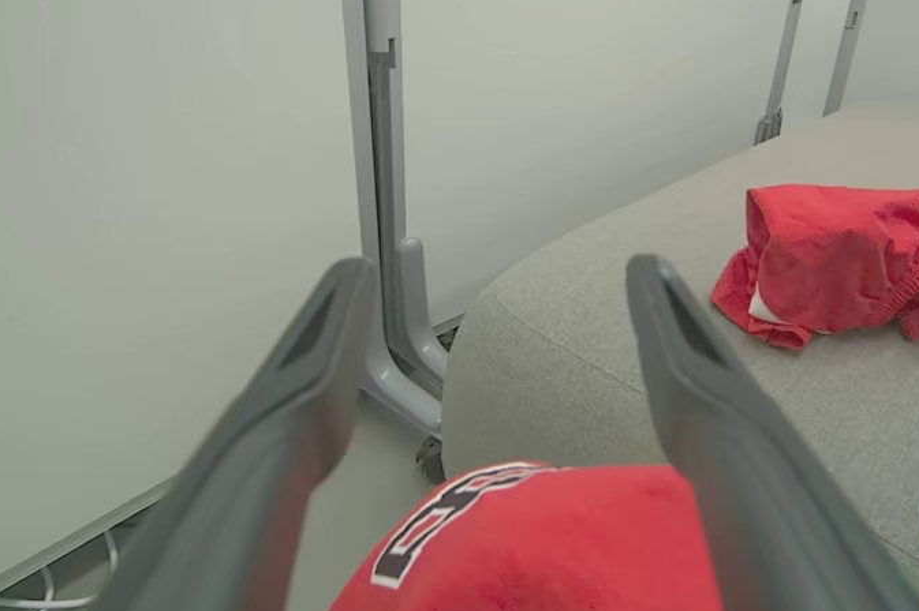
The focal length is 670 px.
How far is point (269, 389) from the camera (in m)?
0.078
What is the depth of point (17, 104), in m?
0.504
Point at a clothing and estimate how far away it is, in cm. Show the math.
Location: (855, 259)
Endpoints: (858, 328), (864, 190)
Size in the image = sqrt((864 - 858)^2 + (328 - 190)^2) = 138 px
Real size ≈ 9.8 cm
Depth = focal length * real size / size in the image = 670 * 9.8 / 138 = 47.6 cm
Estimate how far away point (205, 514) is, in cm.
6.4
